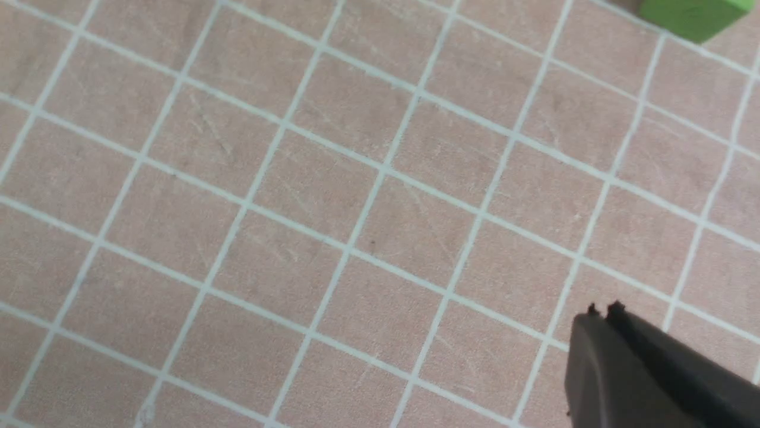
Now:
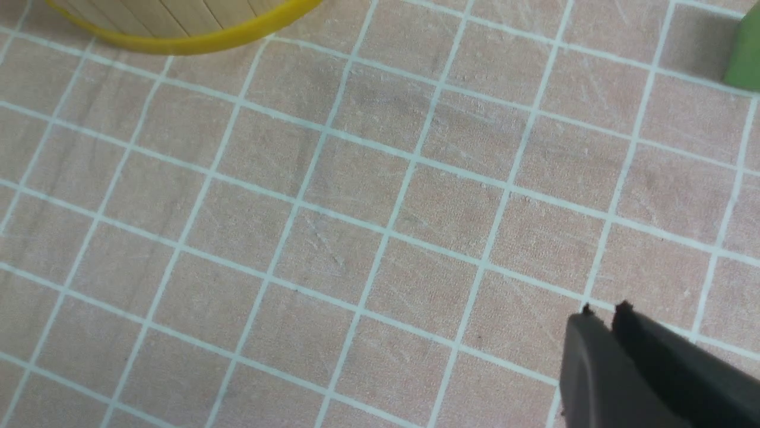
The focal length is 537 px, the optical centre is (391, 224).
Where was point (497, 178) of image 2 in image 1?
[407, 80]
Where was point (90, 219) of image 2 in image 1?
out of view
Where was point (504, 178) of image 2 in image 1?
[415, 82]
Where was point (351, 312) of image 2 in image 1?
[237, 205]
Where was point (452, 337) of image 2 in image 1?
[345, 241]
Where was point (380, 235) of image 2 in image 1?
[276, 126]
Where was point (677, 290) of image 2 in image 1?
[566, 212]
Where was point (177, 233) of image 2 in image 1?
[34, 96]
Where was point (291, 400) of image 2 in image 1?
[159, 294]
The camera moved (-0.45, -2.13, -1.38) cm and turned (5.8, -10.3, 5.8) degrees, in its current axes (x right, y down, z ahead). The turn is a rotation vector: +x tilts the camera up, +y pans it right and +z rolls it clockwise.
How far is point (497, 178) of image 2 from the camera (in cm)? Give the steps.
Match in image 1: (407, 80)
Lens distortion: small
Without the rotation = (407, 80) rotated by (-5.8, 10.3, -5.8) degrees = (492, 129)
Shift in y = 129 - 178 = -49 px
Pixels from centre = 129 - 224 = -95 px
Depth = (focal length · move down - pixels from centre · move ahead) / shift = (537 · (-2.13) - (-95) · (-1.38)) / (-49) = (-1143.81 - 131.1) / (-49) = -1274.91 / (-49) = 26.0 cm
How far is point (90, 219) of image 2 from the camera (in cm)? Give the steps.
Match in image 1: out of view, so can't triangulate
Depth ≈ 27.9 cm
